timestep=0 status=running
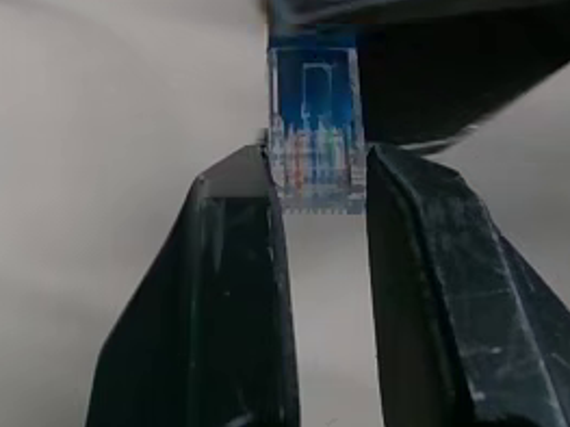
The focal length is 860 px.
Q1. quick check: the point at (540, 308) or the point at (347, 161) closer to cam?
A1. The point at (540, 308).

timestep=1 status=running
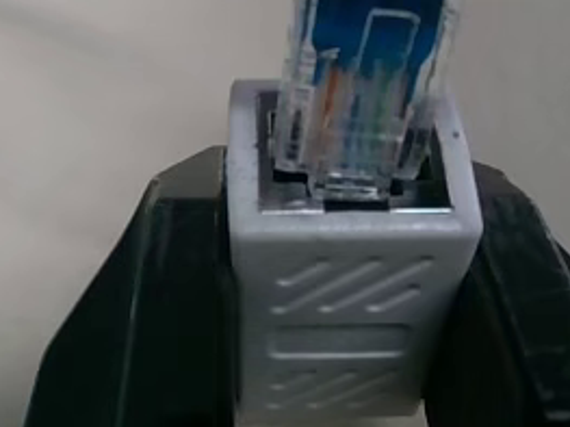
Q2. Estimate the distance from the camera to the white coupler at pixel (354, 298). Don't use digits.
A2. Seven centimetres.

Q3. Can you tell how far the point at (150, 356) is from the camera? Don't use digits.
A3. Six centimetres.

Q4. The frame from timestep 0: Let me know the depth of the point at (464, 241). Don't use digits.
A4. Seven centimetres.

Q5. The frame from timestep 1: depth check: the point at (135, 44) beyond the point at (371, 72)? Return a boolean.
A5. True

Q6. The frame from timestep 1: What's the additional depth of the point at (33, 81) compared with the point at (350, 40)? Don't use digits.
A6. Eight centimetres.

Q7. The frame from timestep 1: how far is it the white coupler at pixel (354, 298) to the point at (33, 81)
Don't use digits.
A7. Nine centimetres.

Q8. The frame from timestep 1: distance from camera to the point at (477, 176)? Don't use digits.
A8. Eight centimetres.

